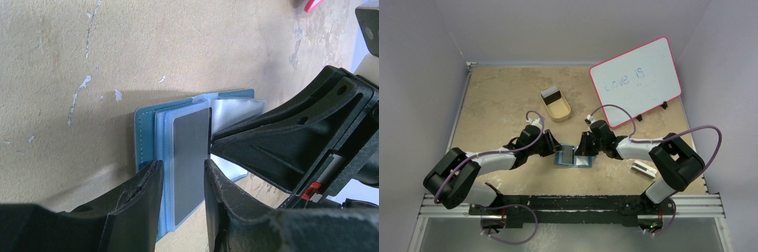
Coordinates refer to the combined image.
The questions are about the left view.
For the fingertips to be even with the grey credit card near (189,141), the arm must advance 3.1 cm.
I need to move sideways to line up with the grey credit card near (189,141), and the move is 0.4 cm to the right.
